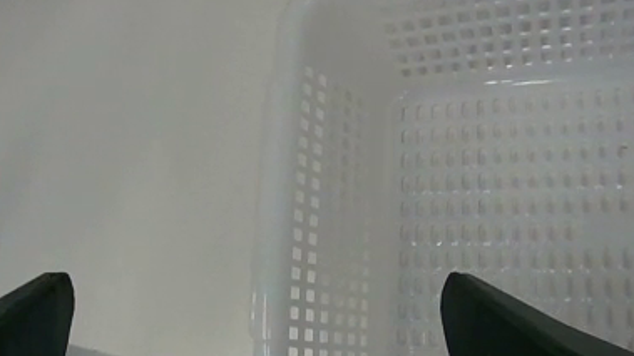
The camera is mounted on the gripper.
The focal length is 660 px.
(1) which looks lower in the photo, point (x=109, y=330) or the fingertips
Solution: In the photo, point (x=109, y=330) appears lower than the fingertips.
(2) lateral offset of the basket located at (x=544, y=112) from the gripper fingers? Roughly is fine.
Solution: Around 171 millimetres right.
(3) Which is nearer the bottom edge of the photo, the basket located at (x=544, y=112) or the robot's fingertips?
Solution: The robot's fingertips are closer to the bottom edge than the basket located at (x=544, y=112).
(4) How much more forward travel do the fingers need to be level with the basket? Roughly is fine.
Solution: About 209 millimetres along the axis.
